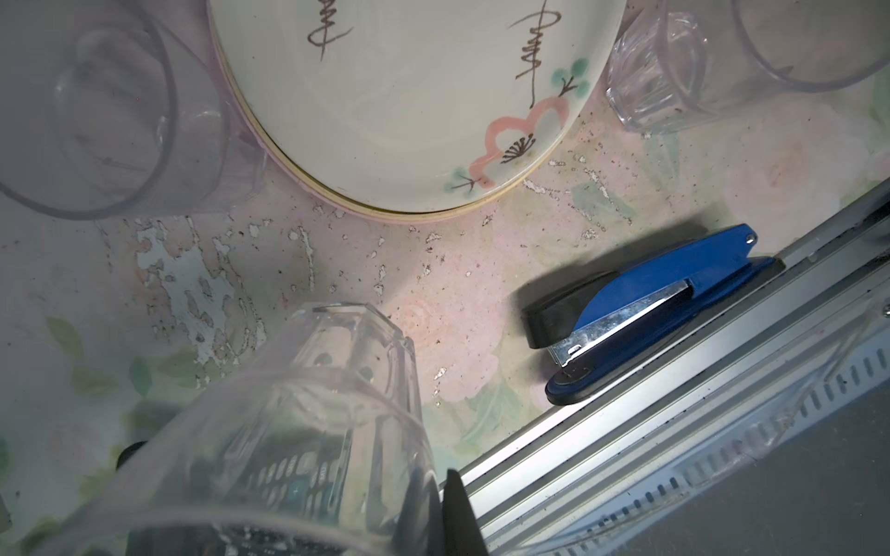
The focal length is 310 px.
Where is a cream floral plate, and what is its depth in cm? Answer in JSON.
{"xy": [409, 103], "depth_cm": 17.3}
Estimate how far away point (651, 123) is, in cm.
18.6
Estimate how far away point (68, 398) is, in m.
0.226
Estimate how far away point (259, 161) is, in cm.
19.7
